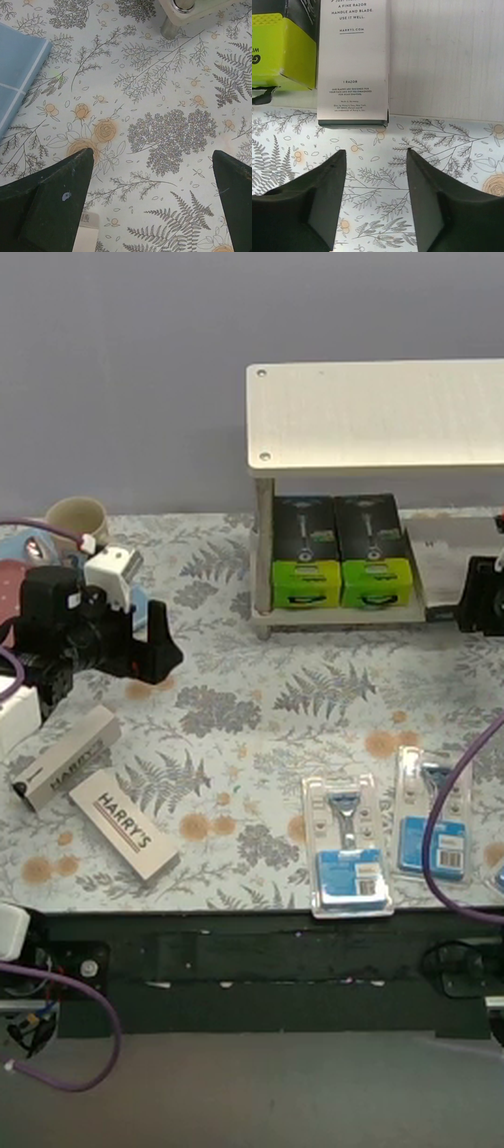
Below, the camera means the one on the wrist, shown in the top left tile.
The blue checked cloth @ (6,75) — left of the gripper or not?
Yes.
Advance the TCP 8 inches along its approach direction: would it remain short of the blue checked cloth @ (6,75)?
No.
